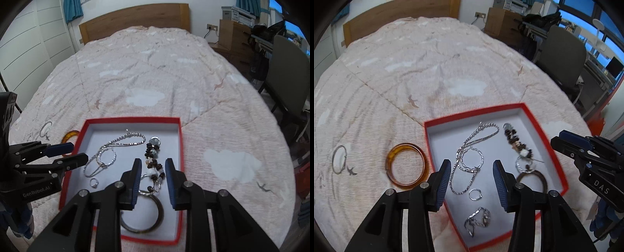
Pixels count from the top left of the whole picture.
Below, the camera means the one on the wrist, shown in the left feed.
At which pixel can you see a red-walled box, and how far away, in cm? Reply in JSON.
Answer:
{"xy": [132, 119], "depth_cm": 22.3}

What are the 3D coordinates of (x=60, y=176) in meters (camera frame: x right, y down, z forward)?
(-0.101, 0.050, 0.093)

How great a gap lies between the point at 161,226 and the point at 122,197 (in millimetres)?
122

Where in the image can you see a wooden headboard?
(134, 21)

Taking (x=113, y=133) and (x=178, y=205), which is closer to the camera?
(x=178, y=205)

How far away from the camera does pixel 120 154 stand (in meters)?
0.218

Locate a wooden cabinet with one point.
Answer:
[232,35]

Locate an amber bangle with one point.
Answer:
(71, 135)

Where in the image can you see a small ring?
[94,183]

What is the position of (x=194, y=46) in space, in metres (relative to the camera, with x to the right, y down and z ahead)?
(0.269, -0.545, 0.597)

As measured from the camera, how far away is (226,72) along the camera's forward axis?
13.38 inches

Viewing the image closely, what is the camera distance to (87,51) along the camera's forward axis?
0.898 metres

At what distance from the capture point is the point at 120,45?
79.3cm

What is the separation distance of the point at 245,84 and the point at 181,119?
0.287m

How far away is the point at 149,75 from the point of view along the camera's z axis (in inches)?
15.51

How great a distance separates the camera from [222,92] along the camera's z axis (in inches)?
11.28

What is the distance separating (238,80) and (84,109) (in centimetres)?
50.9

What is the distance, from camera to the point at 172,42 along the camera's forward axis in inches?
27.27

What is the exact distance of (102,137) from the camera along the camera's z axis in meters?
0.244

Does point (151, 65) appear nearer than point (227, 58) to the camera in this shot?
Yes

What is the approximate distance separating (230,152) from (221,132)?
0.048 metres

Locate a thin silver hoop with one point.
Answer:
(46, 128)

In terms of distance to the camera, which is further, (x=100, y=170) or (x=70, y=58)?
(x=70, y=58)
